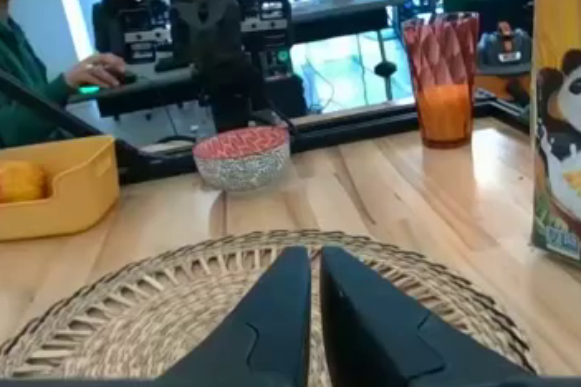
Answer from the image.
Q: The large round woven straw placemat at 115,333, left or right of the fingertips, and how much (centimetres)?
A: left 12.3
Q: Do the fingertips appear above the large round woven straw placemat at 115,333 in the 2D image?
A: yes
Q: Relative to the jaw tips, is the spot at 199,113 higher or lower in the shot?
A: higher
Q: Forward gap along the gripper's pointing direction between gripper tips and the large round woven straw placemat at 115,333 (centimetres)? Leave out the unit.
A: 22.8
